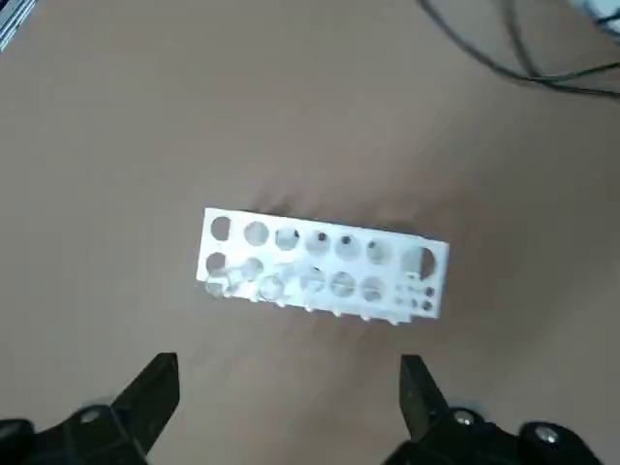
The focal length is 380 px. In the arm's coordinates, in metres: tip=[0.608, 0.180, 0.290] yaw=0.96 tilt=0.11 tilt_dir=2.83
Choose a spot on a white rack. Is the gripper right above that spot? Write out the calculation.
White rack: pixel (325, 266)
Going straight down, the gripper lands at: (312, 288)
Offset right in the image ≈ 0.011 m
Offset up in the image ≈ 0.020 m
Image right, in the arm's axes = (cos(yaw), sin(yaw)) = (cos(0.96), sin(0.96)) = (0.574, 0.819)
Image up, in the arm's axes = (-sin(yaw), cos(yaw)) = (-0.819, 0.574)
Move = offset right × image right + offset up × image up = 0.011 × (0.574, 0.819) + 0.020 × (-0.819, 0.574) = (-0.010, 0.020) m
Target = tip + move = (0.608, 0.180) + (-0.010, 0.020) = (0.598, 0.200) m
Length of the move = √((-0.010)² + 0.020²) = 0.022 m
Lined up (within 0.02 m)? 0.022 ≥ 0.02, so no
